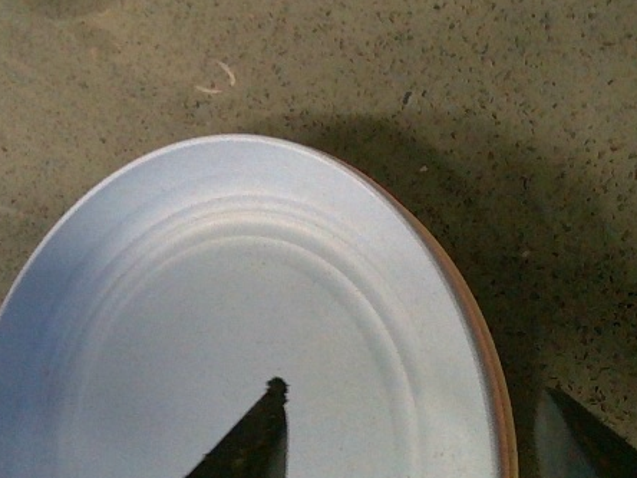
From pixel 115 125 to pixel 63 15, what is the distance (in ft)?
0.370

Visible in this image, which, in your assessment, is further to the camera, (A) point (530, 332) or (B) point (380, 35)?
(B) point (380, 35)

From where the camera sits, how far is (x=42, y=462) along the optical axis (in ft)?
0.790

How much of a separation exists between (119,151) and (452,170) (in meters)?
0.186

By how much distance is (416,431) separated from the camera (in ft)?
0.551

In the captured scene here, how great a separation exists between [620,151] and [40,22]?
1.203 ft

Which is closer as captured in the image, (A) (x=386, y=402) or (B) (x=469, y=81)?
(A) (x=386, y=402)

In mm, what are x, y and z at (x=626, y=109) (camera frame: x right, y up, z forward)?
(97, 41, 176)

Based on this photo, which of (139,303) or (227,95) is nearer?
(139,303)

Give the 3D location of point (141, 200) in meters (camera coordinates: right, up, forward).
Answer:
(-0.071, 0.015, 0.236)

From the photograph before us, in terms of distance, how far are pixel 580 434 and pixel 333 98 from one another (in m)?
0.181

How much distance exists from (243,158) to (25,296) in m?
0.113

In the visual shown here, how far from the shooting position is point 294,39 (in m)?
0.263

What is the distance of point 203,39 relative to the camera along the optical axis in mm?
297

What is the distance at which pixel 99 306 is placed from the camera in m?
0.248

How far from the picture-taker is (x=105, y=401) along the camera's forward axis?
24.2 cm

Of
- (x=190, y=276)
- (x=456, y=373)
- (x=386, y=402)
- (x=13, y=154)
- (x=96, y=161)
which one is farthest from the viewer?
(x=13, y=154)

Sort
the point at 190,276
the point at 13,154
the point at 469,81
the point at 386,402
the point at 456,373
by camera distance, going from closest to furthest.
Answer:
the point at 456,373 → the point at 386,402 → the point at 469,81 → the point at 190,276 → the point at 13,154

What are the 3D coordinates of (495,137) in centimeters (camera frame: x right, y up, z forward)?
(6.2, 3.5, 19.7)

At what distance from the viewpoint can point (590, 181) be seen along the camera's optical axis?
176 millimetres

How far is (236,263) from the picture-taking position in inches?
8.79

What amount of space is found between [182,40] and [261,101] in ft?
0.244

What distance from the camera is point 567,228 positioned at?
0.574 ft
